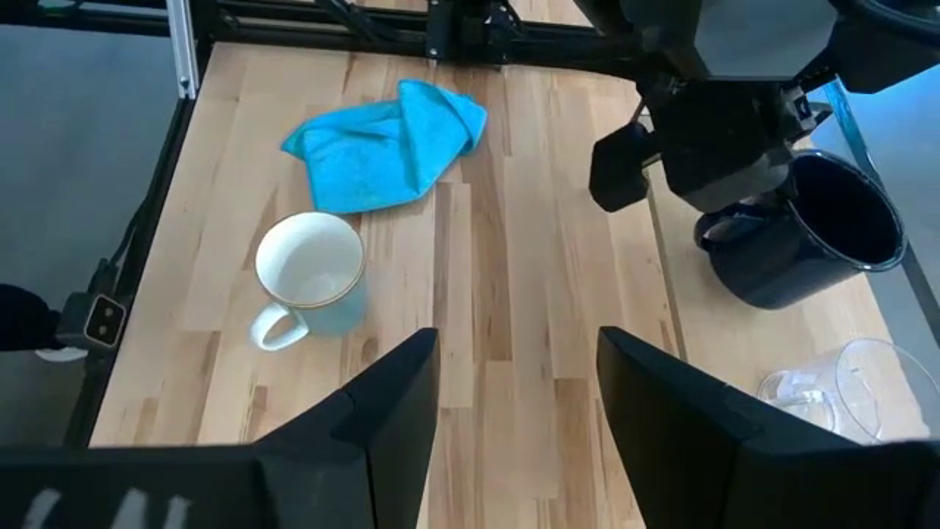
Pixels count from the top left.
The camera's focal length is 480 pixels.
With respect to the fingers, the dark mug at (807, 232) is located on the right.
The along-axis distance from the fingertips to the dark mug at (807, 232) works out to 22cm.
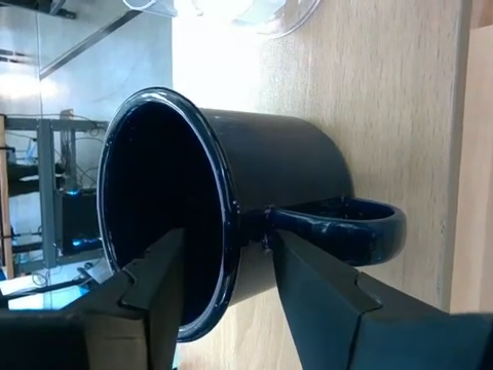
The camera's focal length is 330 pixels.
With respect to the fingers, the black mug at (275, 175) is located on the right.
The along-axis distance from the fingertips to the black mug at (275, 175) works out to 2cm.
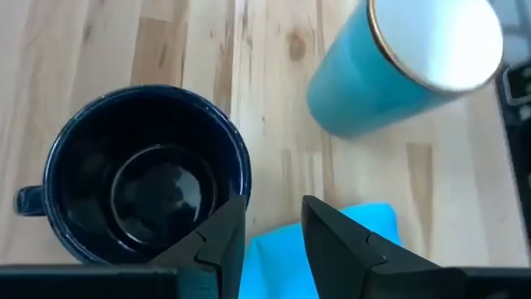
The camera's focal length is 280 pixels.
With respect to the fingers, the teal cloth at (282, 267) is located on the right.
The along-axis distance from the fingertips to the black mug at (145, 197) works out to 7cm.
